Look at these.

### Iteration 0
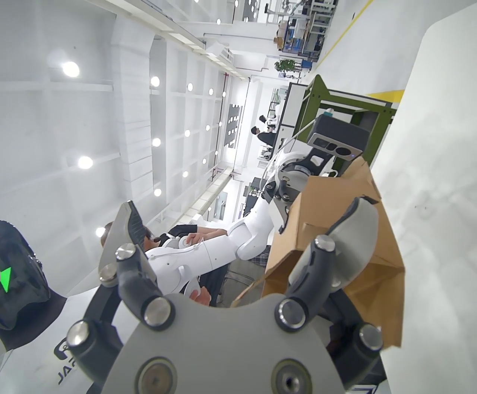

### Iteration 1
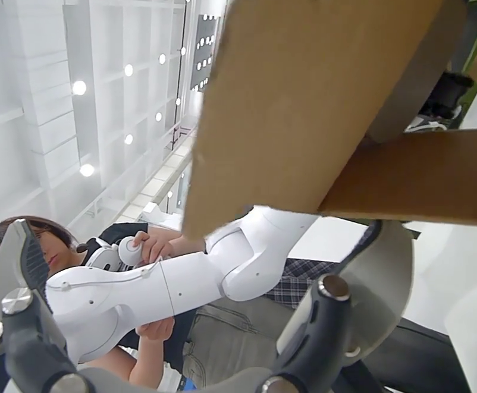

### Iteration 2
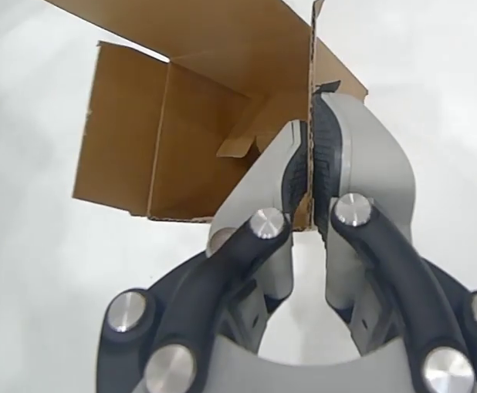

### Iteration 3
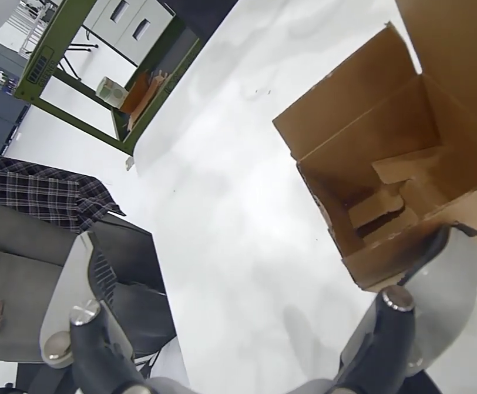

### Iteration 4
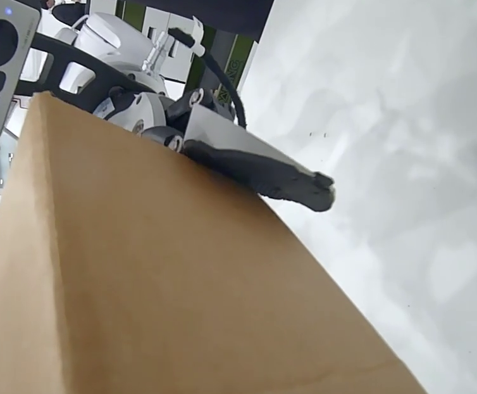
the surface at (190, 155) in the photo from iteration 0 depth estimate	601 centimeters
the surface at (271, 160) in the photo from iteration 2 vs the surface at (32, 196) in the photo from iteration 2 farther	The surface at (32, 196) in the photo from iteration 2
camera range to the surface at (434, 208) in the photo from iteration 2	22 centimeters
